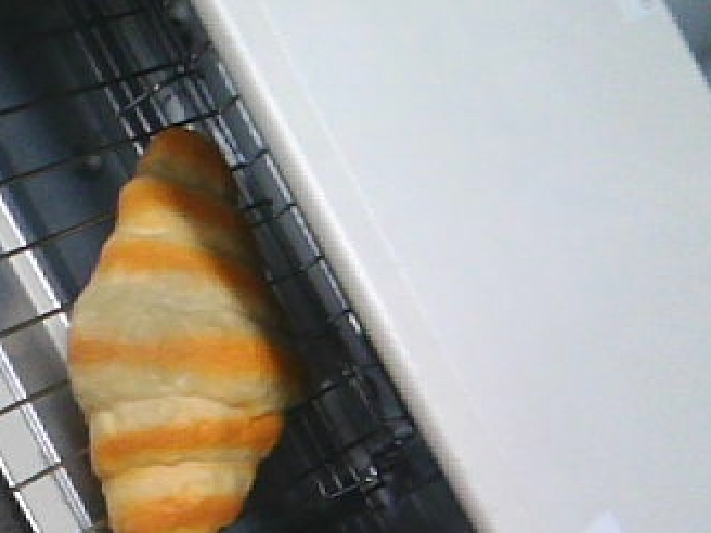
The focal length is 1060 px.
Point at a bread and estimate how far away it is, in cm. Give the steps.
Location: (183, 367)
Edges: (127, 185), (227, 524)
Span in the image = √((227 - 127)² + (524 - 185)²) = 353 px
Physical span ≈ 12.4 cm
Depth = focal length · physical span / span in the image = 1060 · 12.4 / 353 = 37.2 cm
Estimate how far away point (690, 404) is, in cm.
33.4
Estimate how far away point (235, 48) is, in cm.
27.1
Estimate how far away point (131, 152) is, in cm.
44.7
